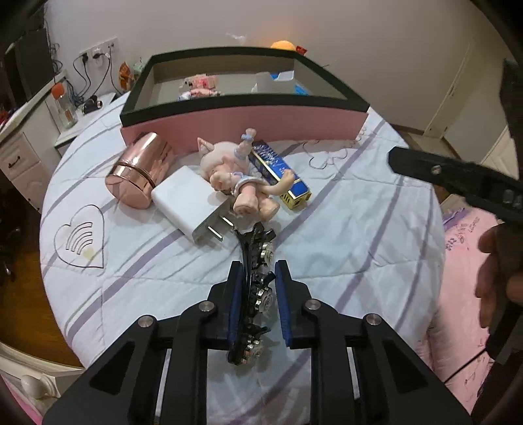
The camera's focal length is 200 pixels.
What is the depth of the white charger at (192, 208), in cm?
14.4
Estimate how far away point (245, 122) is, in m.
0.185
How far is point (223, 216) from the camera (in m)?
0.152
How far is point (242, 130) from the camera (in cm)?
19.2
